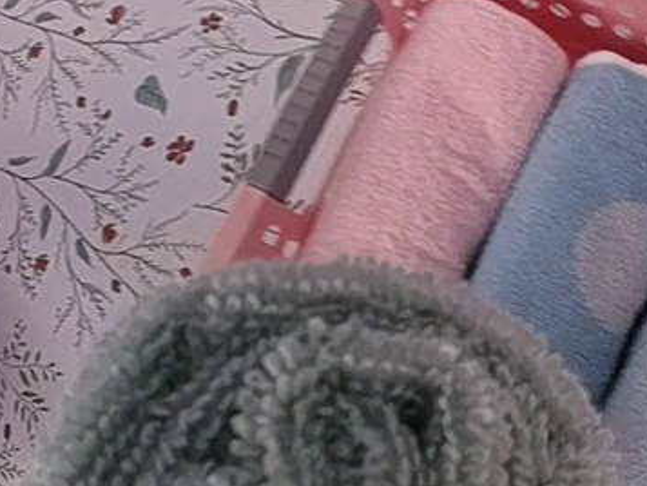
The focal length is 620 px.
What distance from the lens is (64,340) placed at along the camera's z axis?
1.049ft

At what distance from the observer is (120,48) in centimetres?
36.3

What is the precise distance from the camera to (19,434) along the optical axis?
0.32 metres

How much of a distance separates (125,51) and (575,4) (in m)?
0.26

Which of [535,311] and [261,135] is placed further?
[261,135]

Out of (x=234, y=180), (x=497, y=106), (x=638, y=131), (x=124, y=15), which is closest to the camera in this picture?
(x=638, y=131)

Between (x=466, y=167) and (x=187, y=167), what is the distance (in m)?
0.16

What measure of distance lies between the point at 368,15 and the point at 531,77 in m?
0.06

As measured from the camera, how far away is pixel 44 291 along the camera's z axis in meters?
0.33

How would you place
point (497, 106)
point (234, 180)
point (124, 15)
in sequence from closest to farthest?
point (497, 106) → point (234, 180) → point (124, 15)

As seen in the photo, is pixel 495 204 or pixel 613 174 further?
pixel 495 204

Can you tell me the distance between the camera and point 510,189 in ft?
0.71

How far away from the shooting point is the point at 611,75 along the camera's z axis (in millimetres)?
194

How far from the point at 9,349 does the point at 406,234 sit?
0.847ft

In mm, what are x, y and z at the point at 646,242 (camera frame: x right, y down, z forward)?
(107, -1, 186)

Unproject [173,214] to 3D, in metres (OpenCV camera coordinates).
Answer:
(-0.078, -0.015, 0.315)

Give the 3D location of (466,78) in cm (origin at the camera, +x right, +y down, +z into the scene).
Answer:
(5.1, -5.8, 21.0)

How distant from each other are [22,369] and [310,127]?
23.6 centimetres

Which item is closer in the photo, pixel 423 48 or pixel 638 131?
pixel 638 131

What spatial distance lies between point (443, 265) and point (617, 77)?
91 mm

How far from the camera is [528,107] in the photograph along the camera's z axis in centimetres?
21.1

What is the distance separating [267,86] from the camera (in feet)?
1.04

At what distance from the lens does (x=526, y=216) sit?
198 millimetres
